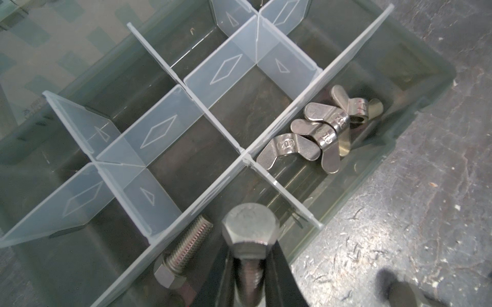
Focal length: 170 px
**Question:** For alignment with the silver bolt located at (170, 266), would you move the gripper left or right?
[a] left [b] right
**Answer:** [a] left

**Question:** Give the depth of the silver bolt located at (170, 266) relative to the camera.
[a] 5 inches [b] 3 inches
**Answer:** [a] 5 inches

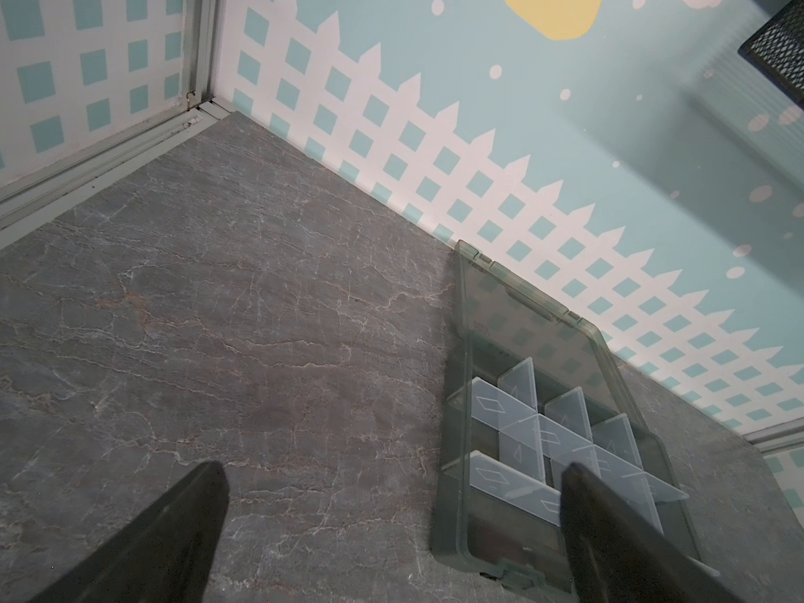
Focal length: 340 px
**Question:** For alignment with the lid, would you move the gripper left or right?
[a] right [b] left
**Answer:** [a] right

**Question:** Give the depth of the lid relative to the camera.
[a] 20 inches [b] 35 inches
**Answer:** [a] 20 inches

